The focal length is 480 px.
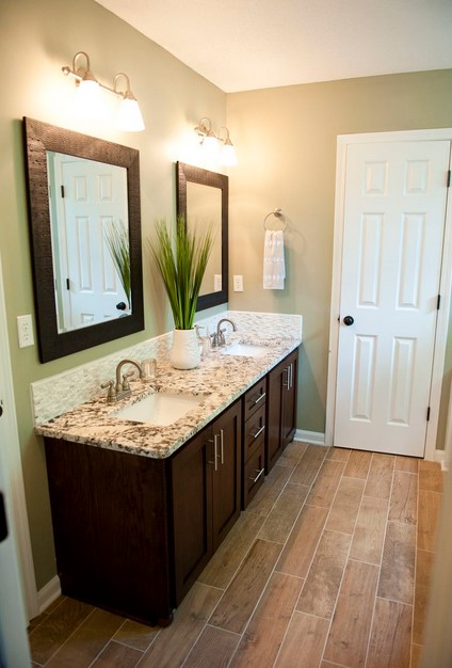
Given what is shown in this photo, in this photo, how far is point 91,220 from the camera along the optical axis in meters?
2.14

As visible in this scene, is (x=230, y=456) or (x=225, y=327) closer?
(x=230, y=456)

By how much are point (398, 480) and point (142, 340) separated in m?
1.88

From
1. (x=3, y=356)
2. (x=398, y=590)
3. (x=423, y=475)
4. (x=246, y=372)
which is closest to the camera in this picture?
(x=3, y=356)

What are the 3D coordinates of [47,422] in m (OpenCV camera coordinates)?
(-0.73, 0.36, 1.94)

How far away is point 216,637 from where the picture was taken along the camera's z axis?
188 cm

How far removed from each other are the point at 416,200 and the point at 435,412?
143cm

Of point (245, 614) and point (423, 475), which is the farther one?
point (423, 475)

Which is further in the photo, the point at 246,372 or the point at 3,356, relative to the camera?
the point at 246,372

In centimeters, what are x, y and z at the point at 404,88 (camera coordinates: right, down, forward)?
(112, -154, 299)

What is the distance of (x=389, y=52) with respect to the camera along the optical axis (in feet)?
8.74

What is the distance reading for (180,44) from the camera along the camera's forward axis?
2.55 meters

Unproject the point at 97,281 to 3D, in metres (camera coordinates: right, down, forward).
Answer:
(-0.60, -0.24, 2.21)

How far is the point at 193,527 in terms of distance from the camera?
204cm

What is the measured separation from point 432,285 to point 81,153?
2306mm

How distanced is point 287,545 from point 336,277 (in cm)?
178

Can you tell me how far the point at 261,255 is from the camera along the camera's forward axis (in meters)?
3.52

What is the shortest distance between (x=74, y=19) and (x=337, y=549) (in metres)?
2.69

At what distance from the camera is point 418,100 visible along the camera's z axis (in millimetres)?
2977

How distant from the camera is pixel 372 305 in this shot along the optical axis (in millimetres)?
3301

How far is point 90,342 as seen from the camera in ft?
7.09

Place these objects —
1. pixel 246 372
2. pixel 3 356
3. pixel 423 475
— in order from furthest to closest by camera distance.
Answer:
pixel 423 475, pixel 246 372, pixel 3 356

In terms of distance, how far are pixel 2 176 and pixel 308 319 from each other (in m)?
2.31
